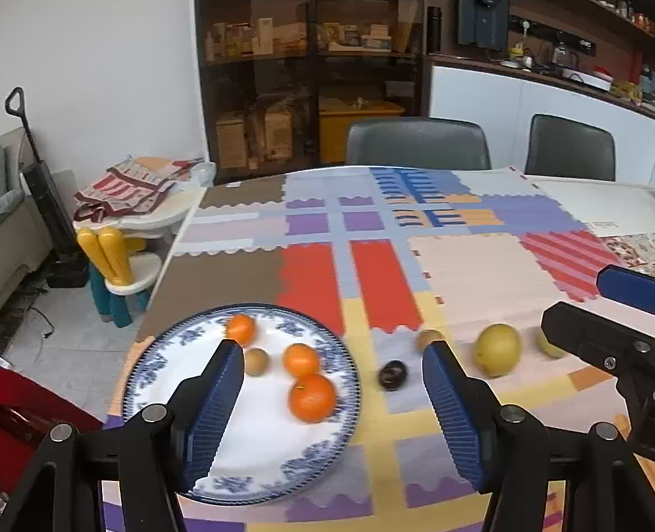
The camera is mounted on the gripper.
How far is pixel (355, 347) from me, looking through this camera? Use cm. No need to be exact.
34 cm

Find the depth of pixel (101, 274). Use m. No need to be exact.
1.23 m

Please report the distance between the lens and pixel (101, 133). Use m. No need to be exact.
1.38 m

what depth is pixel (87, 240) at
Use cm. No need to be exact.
102 cm

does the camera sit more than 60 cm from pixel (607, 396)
No

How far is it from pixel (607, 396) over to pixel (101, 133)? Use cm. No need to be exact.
200 cm

